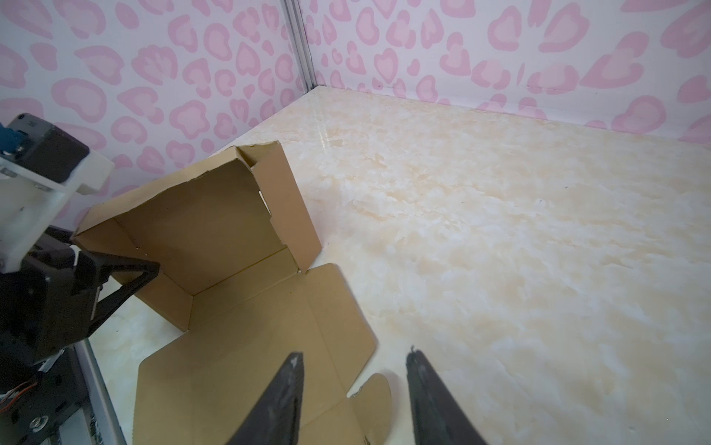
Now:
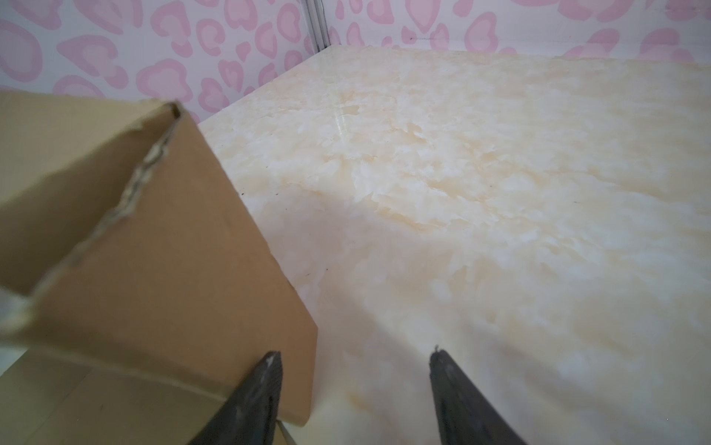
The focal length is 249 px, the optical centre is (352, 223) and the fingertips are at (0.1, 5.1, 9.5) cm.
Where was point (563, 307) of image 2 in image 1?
[447, 252]
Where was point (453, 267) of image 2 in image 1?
[397, 238]
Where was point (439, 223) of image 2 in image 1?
[391, 216]
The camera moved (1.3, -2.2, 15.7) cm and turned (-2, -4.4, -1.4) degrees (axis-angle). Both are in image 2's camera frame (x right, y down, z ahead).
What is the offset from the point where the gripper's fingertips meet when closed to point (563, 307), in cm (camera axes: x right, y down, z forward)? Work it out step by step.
Match in image 1: (447, 252)
Lens distortion: small
With the camera's turn undone = (447, 252) rotated by (2, 4.4, 1.4) degrees = (469, 247)
Disparity in x = 469 - 563 = -94 px
Pixels from centre = 469 - 352 = 117 px
Depth = (focal length * move right - pixels from centre * move ahead) / disparity = (249 * 1.3 - 117 * 15.7) / (-94) = (323.7 - 1836.9) / (-94) = -1513.2 / (-94) = 16.1 cm
Right of the camera ~ 13.7 cm
Down from the camera ~ 5.1 cm
From the fingertips = (right, down, depth) - fingertips = (13.7, 5.1, 16.1) - (0.1, 5.1, 9.5) = (13.6, 0.0, 6.6) cm
Between the fingers? no
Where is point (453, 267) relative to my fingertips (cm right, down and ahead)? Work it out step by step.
Match in image 1: (397, 238)
Lens distortion: small
With the camera's turn undone = (397, 238) rotated by (2, 4.4, 1.4) degrees = (417, 231)
Disparity in x = 417 - 453 = -36 px
Pixels from centre = 417 - 352 = 65 px
Depth = (focal length * move right - pixels from centre * move ahead) / disparity = (249 * 1.3 - 65 * 15.7) / (-36) = (323.7 - 1020.5) / (-36) = -696.8 / (-36) = 19.4 cm
Right of the camera ~ 7.8 cm
Down from the camera ~ 3.2 cm
From the fingertips = (right, down, depth) - fingertips = (7.8, 3.2, 19.4) - (0.1, 5.1, 9.5) = (7.7, -1.9, 9.9) cm
Between the fingers? no
